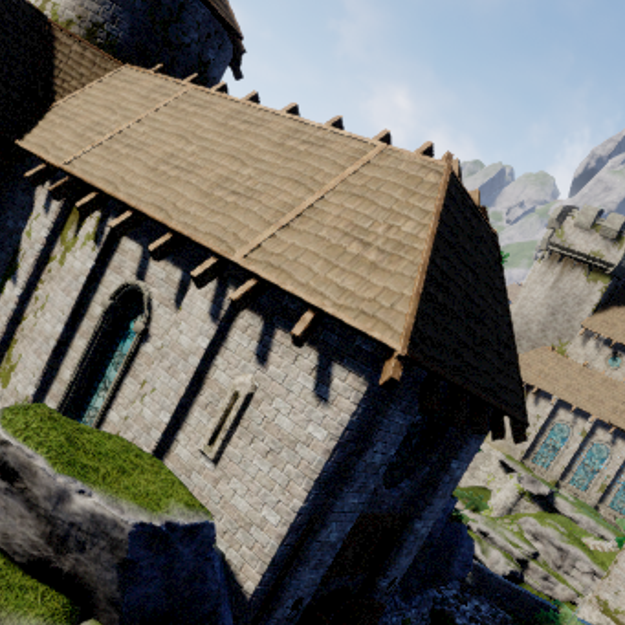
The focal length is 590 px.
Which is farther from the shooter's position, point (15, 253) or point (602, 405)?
point (602, 405)

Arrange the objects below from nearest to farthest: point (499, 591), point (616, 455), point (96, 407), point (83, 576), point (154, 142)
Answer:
point (83, 576) → point (96, 407) → point (154, 142) → point (499, 591) → point (616, 455)

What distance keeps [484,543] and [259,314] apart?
79.9ft

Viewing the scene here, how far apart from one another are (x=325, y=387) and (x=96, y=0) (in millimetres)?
13710

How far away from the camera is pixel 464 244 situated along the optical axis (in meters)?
10.8

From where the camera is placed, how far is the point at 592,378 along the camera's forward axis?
43.7 metres

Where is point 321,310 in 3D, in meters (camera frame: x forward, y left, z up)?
(8.55, -0.13, -0.02)

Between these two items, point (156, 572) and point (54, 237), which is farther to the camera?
point (54, 237)

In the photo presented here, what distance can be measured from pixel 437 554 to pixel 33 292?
12090 millimetres

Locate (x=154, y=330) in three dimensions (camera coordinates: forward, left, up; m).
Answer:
(11.21, 2.97, -0.41)

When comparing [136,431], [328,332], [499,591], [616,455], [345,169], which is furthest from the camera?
[616,455]

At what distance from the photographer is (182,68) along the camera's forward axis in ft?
59.9

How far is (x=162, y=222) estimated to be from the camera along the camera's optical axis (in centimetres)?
1099

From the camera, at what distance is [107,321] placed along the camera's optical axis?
12.1 metres

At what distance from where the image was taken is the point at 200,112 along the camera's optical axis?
1400 centimetres

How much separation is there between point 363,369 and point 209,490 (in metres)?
3.35

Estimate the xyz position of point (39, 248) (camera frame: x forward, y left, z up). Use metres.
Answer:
(13.72, 6.15, 1.35)

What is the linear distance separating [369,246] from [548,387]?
39.1 meters

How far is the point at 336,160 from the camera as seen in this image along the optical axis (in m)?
11.4

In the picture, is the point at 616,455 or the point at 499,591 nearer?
the point at 499,591

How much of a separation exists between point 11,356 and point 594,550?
102ft

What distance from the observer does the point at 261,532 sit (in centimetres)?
864

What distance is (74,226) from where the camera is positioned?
1356cm
